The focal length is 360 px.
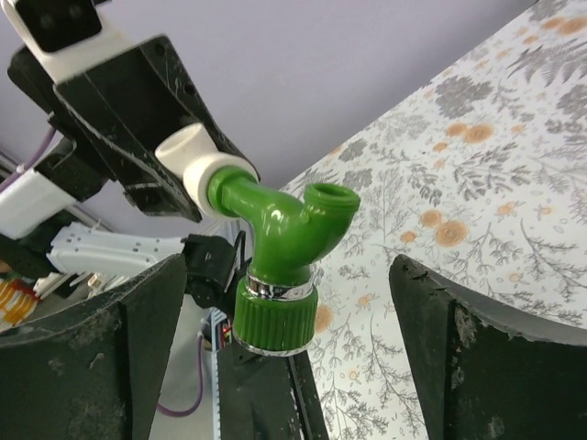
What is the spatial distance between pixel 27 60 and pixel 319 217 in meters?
0.266

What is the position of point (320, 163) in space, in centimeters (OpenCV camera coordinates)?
(5.9, -11.8, 73.9)

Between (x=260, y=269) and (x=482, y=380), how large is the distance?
0.304 feet

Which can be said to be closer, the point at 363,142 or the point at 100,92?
the point at 100,92

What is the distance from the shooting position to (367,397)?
380 millimetres

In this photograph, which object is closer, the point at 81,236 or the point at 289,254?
the point at 289,254

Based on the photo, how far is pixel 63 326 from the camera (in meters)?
0.078

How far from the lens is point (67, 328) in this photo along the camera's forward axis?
76 mm

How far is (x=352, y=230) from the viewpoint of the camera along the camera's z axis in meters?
0.558

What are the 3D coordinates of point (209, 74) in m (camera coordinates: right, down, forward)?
(-0.155, -0.275, 0.672)

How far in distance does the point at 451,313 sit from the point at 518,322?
1.7 centimetres

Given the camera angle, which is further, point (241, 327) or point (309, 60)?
point (309, 60)

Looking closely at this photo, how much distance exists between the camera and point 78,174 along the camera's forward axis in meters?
0.357

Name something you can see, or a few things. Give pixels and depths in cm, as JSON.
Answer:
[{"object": "faucet", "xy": [284, 243], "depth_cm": 14.0}]

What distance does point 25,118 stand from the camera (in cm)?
64.2

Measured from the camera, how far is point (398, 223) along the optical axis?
0.510 m

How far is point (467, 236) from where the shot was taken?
1.416 ft

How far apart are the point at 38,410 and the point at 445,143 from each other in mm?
589
